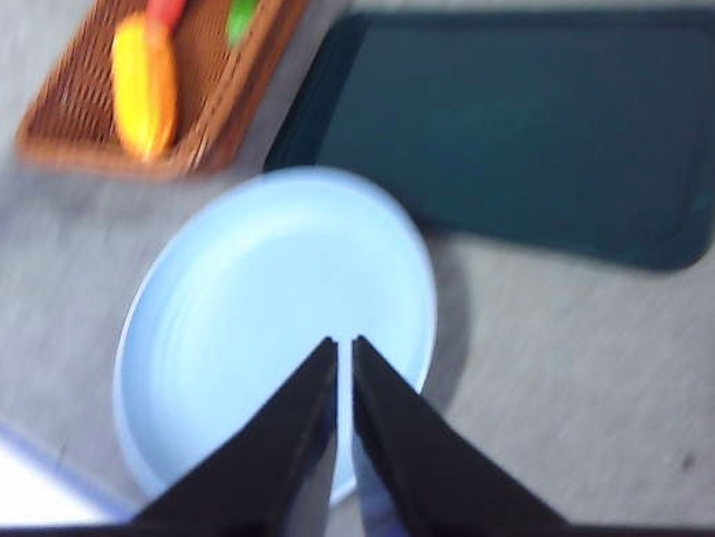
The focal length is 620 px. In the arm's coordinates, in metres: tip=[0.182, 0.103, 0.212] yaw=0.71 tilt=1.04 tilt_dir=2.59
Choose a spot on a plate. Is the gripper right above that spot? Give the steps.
Plate: pixel (301, 256)
Spot straight below the gripper: (547, 499)
Offset right in the image: about -0.122 m
Offset up in the image: about 0.144 m
Image right, in the arm's axes = (cos(yaw), sin(yaw)) = (cos(0.71), sin(0.71)) = (0.758, 0.652)
Image up, in the arm's axes = (-sin(yaw), cos(yaw)) = (-0.652, 0.758)
Move = offset right * image right + offset up * image up = -0.122 * (0.758, 0.652) + 0.144 * (-0.652, 0.758) = (-0.186, 0.030) m
Target = tip + move = (0.182, 0.103) + (-0.186, 0.030) = (-0.004, 0.133) m
Length of the move = sqrt((-0.186)^2 + 0.030^2) = 0.188 m
Lined up (within 0.02 m)? 0.188 >= 0.02, so no
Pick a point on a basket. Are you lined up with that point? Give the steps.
Basket: pixel (66, 128)
Spot straight below the gripper: (547, 499)
Offset right in the image: about -0.314 m
Offset up in the image: about 0.283 m
Image right, in the arm's axes = (cos(yaw), sin(yaw)) = (cos(0.71), sin(0.71)) = (0.758, 0.652)
Image up, in the arm's axes = (-sin(yaw), cos(yaw)) = (-0.652, 0.758)
Move = offset right * image right + offset up * image up = -0.314 * (0.758, 0.652) + 0.283 * (-0.652, 0.758) = (-0.423, 0.010) m
Target = tip + move = (0.182, 0.103) + (-0.423, 0.010) = (-0.241, 0.113) m
Length of the move = sqrt((-0.423)^2 + 0.010^2) = 0.423 m
Lined up (within 0.02 m)? 0.423 >= 0.02, so no
